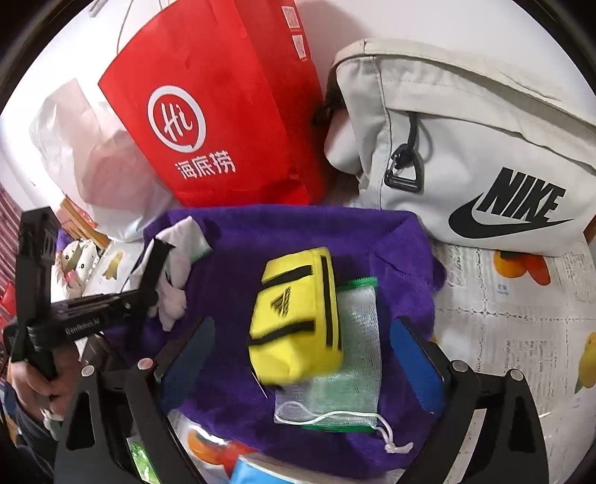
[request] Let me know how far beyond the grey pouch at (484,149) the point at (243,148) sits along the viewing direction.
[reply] 8.3 cm.
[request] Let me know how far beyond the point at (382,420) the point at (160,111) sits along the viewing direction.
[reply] 6.8 cm.
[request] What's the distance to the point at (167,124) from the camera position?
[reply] 18.7 cm.
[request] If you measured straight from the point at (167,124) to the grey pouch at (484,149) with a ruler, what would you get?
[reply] 29.4 cm.
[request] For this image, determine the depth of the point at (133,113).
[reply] 17.9 cm.
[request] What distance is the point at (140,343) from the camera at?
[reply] 19.2 cm.
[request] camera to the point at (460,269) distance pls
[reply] 18.1 cm.
